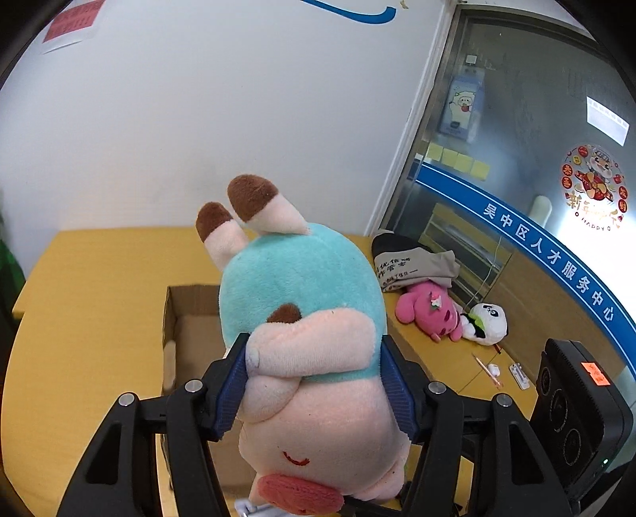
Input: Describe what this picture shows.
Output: A black two-fingered gripper holds a pink and blue plush toy upside down above a yellow table with an open cardboard box, with other soft toys near a glass panel behind.
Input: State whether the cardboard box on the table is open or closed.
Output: The cardboard box is open.
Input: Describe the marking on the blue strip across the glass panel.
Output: White Chinese characters
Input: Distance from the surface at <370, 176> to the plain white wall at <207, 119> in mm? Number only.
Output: 699
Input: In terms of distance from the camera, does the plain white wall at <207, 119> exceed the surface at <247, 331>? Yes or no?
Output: yes
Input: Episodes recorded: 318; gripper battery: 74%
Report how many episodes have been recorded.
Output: 318 episodes
